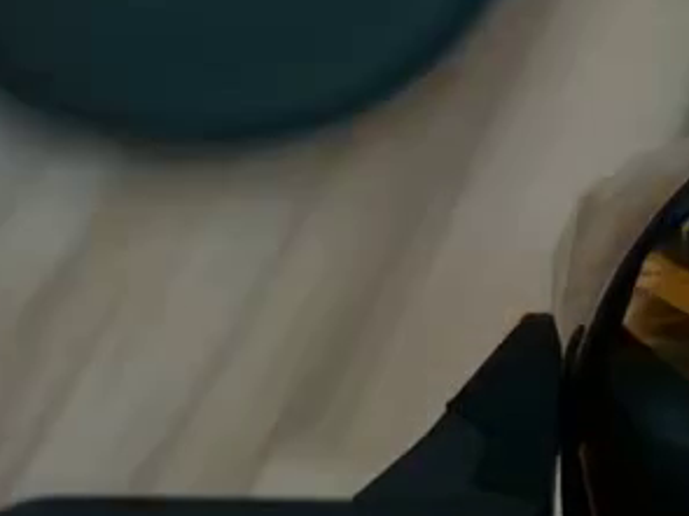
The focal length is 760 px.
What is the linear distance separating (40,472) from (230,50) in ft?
0.509

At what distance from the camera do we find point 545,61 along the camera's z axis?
0.280 metres

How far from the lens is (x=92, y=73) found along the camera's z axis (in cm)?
28.4

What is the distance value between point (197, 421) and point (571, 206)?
0.151 metres

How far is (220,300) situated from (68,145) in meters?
0.075

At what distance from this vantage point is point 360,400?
0.889ft

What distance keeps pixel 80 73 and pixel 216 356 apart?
0.357ft

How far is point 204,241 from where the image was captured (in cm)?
27.9

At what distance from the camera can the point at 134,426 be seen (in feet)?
0.900

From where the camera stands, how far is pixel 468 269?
0.274m

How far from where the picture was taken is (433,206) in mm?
277

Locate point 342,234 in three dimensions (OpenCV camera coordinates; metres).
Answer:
(0.000, -0.008, 0.277)

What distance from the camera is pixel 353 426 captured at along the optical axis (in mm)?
270

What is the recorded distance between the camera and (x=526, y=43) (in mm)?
282

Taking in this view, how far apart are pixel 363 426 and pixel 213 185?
0.099 metres

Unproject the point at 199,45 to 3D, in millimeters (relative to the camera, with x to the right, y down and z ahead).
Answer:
(-50, -76, 283)

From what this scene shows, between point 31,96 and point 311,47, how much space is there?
9.6 centimetres

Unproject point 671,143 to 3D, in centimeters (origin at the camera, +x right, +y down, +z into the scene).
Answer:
(12.6, -4.4, 27.4)
